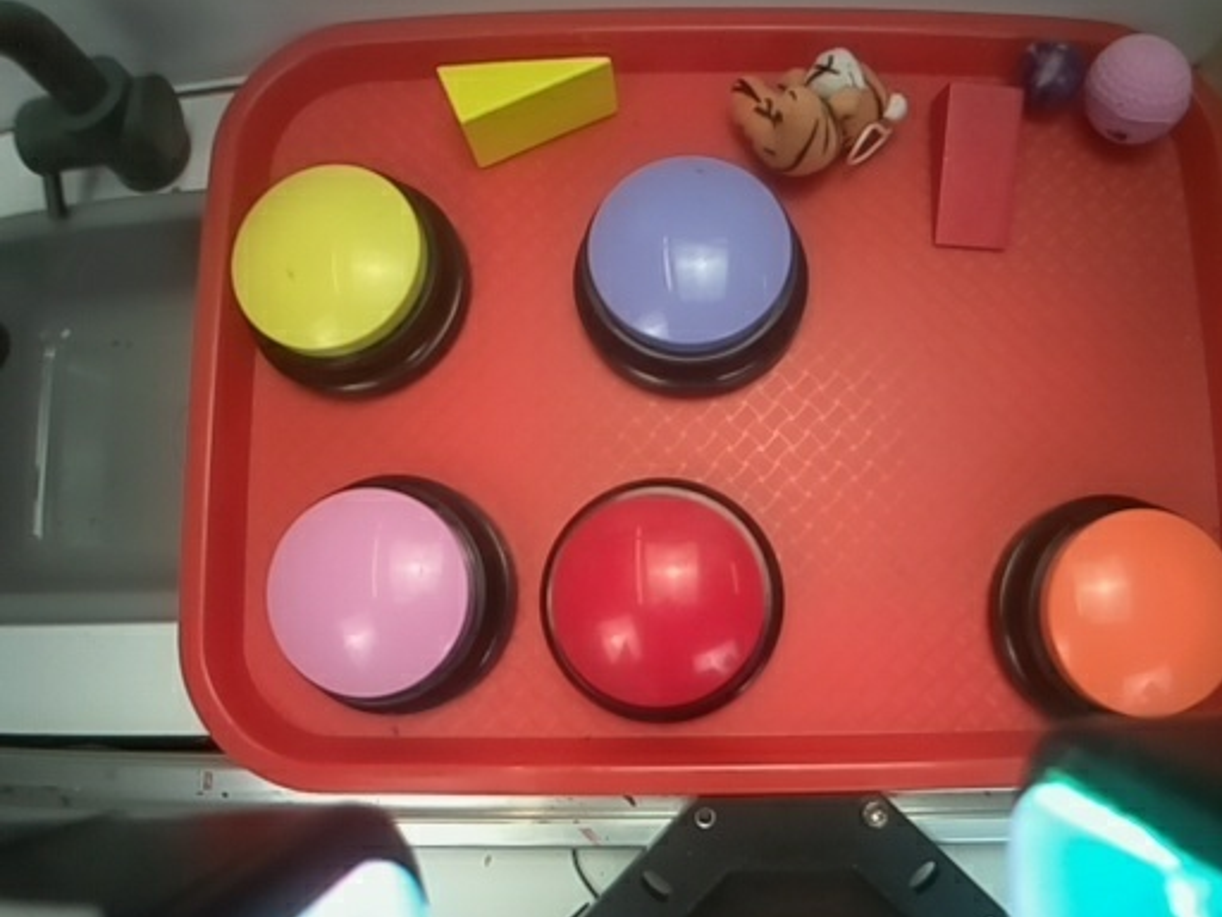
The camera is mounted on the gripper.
What would the yellow wedge at x=528, y=103 measure tip to tip in centimetres? Round it. Number only.
6
What is the distance between the yellow wedge at x=528, y=103 and the yellow button at x=342, y=273, measured point to point in centimetres? Round it. Number only.
9
